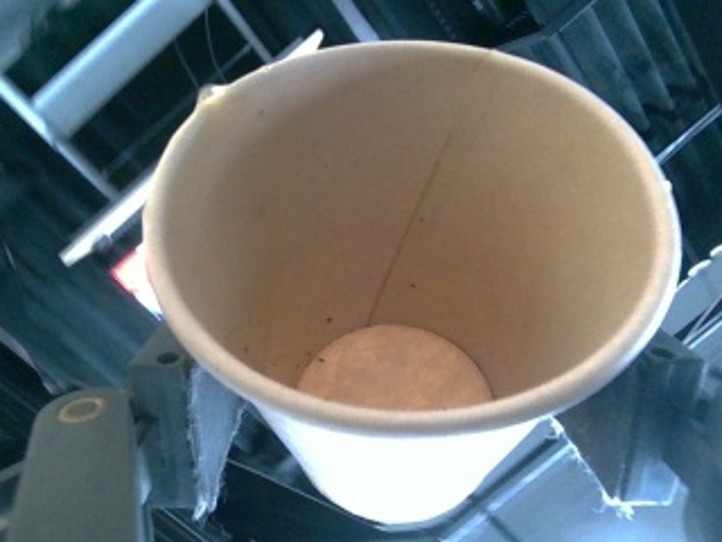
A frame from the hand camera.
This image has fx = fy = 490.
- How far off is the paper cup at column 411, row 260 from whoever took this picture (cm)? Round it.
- About 14 centimetres
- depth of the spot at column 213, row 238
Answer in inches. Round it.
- About 3 inches
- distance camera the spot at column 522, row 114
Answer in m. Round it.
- About 0.09 metres
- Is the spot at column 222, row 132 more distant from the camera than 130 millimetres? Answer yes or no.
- No
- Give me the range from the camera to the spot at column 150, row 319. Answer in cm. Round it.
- About 202 centimetres
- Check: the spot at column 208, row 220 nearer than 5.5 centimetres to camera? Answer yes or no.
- No
